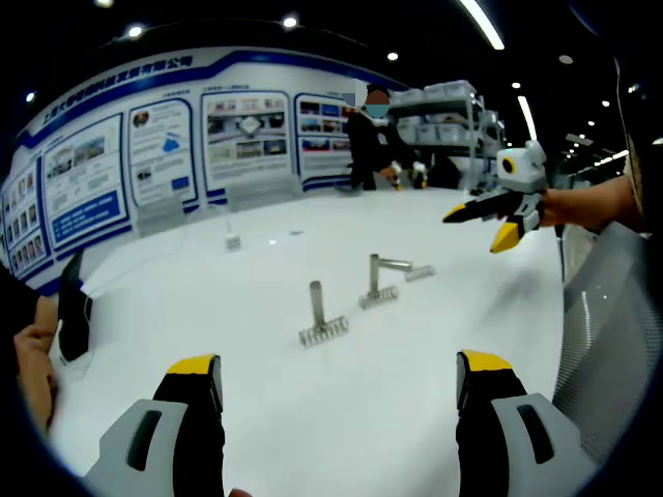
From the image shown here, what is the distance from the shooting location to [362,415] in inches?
5.16

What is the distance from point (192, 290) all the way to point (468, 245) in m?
0.558

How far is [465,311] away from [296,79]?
8.614ft

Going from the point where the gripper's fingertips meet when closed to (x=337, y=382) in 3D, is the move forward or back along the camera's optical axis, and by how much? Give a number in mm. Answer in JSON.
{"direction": "forward", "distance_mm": 48}

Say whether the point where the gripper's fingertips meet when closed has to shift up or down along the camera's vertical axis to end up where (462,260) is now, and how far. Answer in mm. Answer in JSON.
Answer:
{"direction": "up", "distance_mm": 46}

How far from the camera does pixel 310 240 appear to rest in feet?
1.651

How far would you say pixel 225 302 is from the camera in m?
0.279

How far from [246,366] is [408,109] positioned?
305.0 centimetres

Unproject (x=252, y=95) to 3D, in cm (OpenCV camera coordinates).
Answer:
(-82.7, -157.9, 166.4)

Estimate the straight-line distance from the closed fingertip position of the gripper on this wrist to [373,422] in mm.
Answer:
70

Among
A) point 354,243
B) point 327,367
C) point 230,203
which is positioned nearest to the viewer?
point 327,367

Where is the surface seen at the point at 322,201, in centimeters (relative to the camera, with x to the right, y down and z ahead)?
(-6.2, -26.1, 107.3)

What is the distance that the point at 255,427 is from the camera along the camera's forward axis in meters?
0.119

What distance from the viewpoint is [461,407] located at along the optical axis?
0.063 m

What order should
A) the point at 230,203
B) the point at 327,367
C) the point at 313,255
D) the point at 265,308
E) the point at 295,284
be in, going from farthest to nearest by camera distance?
the point at 230,203 → the point at 313,255 → the point at 295,284 → the point at 265,308 → the point at 327,367

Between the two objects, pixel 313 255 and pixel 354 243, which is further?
pixel 354 243

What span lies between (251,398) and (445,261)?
1.192 ft

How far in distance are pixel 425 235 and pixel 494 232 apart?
0.810ft

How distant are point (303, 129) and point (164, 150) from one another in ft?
4.784

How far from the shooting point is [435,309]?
0.244m

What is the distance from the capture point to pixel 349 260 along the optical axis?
1.285ft

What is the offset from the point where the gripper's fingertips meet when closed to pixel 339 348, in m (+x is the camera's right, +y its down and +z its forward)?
(0.001, 0.034, 0.086)

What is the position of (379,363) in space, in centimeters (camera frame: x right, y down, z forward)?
(4.0, 10.0, 17.9)

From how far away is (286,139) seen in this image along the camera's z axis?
203.7cm

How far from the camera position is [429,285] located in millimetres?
296

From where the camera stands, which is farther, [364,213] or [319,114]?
[319,114]

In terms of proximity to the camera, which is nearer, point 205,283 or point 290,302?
point 290,302
